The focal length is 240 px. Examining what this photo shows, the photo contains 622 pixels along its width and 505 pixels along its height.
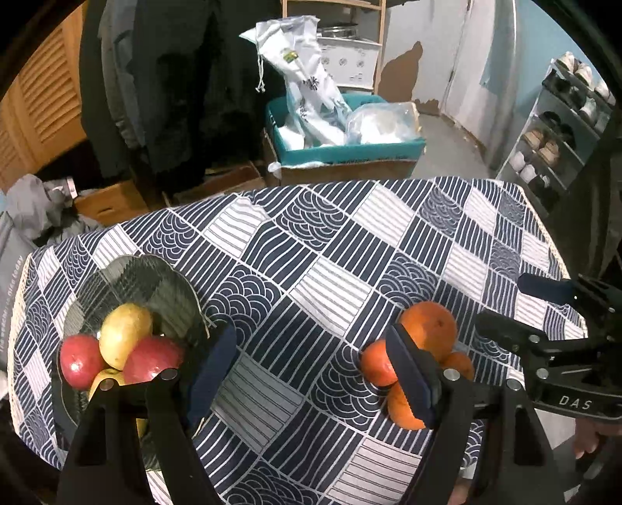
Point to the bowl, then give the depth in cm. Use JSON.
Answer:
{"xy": [155, 280], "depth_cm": 25.8}

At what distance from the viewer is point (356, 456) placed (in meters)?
0.16

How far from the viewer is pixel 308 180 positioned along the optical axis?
1.597 ft

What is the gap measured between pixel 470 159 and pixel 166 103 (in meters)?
1.55

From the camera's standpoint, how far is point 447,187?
0.34 m

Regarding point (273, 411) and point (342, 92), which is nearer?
point (273, 411)

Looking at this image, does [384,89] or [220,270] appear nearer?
[220,270]

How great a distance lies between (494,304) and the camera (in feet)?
0.86

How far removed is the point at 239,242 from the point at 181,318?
113mm

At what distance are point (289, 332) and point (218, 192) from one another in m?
0.57

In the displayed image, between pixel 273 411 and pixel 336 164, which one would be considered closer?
pixel 273 411

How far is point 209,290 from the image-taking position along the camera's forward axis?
252 millimetres

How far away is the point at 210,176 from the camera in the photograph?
0.70 metres

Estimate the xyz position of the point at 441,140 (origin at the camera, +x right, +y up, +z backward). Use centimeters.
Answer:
(84.6, 78.4, -121.7)

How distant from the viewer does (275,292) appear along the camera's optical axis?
0.755 ft

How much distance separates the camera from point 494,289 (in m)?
0.28

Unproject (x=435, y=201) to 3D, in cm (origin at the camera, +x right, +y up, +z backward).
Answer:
(20.0, 9.7, -33.3)

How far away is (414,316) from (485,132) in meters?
1.75
